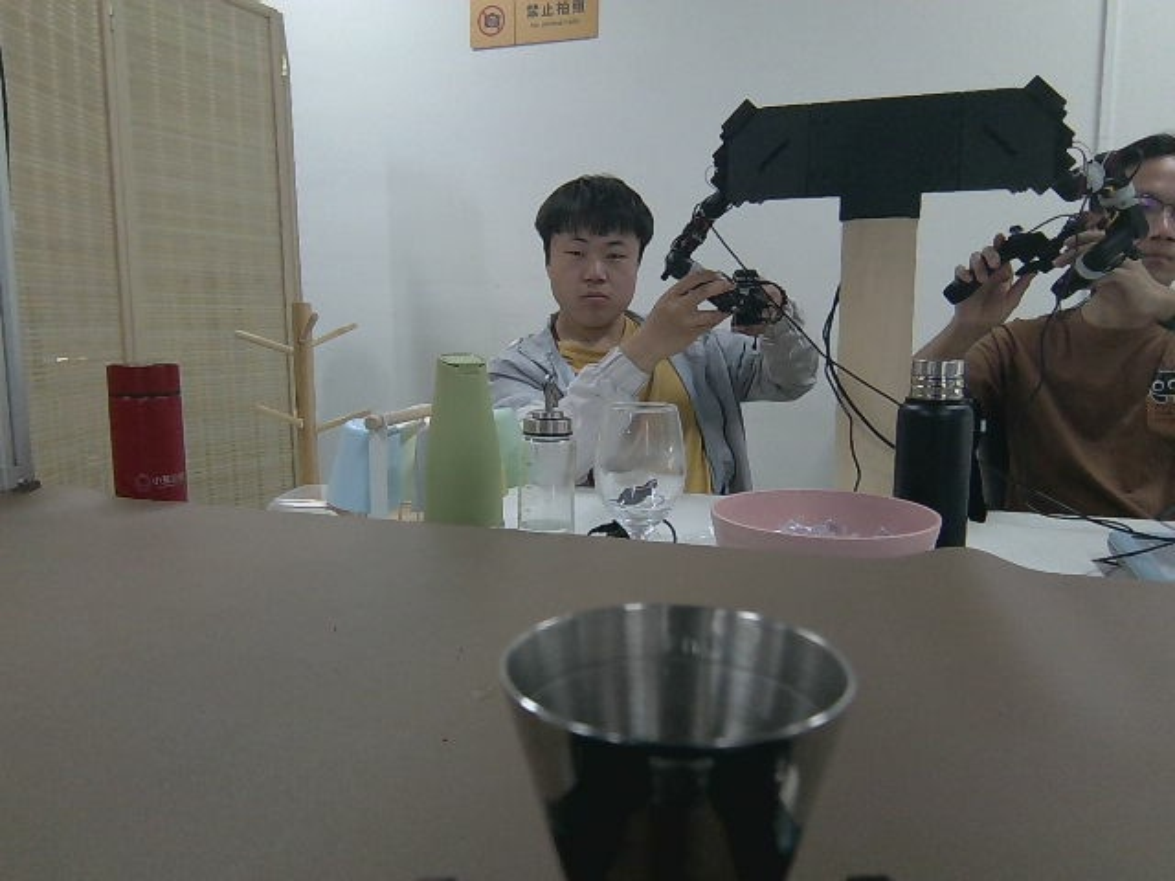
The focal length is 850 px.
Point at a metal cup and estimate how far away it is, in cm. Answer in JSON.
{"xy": [674, 724], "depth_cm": 13.4}
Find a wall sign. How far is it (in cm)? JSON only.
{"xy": [496, 32], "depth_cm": 253.3}
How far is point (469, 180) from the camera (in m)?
2.613
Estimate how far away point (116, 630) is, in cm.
45.0
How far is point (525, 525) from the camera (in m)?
0.891
